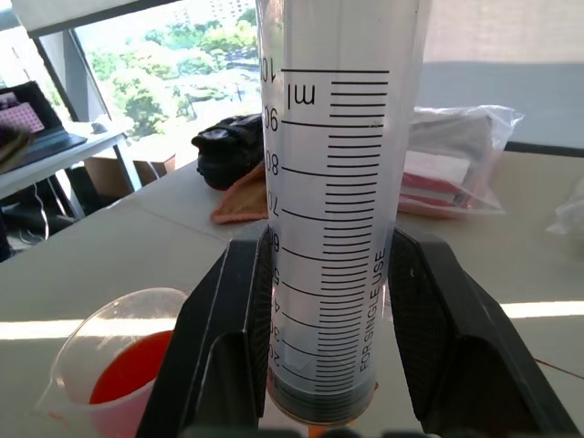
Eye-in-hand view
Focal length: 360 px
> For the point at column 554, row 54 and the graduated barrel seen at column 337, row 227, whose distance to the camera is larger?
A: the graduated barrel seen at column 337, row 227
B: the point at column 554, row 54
B
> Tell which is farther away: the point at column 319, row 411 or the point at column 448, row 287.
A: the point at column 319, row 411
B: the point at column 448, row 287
A
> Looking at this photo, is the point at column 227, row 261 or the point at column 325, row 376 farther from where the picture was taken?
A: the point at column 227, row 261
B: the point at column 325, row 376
B
